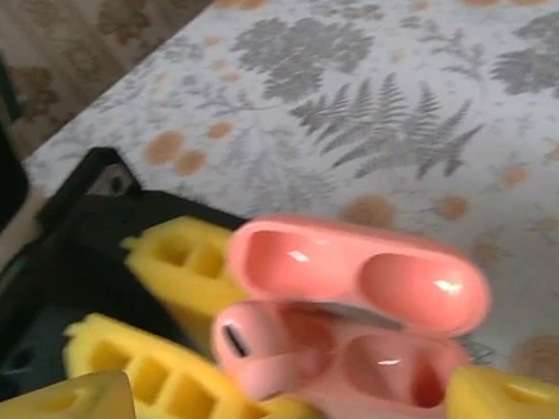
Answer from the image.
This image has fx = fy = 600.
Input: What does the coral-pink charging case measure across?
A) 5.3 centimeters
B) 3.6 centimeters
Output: A
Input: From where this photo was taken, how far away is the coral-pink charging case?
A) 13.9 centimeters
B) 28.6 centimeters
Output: A
